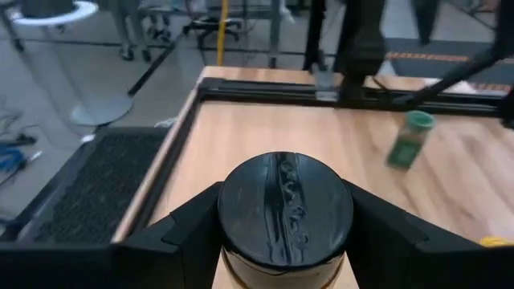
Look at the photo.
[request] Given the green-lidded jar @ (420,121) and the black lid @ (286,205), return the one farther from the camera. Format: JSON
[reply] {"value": "green-lidded jar"}
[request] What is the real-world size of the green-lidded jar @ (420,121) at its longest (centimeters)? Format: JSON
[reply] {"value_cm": 11.0}
